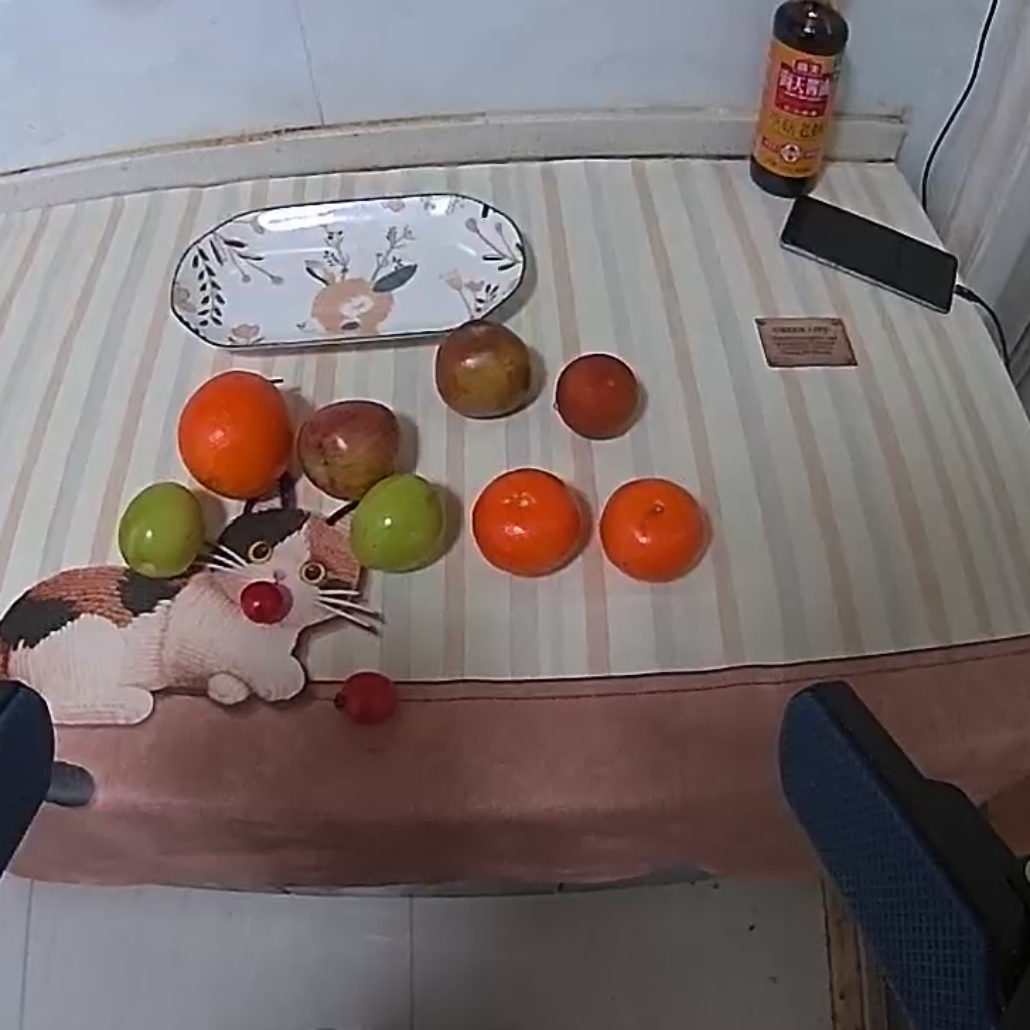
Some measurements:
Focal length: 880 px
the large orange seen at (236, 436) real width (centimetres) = 7
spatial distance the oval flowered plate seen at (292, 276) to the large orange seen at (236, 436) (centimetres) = 20
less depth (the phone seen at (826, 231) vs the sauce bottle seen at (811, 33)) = sauce bottle
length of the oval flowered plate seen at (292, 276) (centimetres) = 28
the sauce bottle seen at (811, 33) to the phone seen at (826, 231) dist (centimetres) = 17
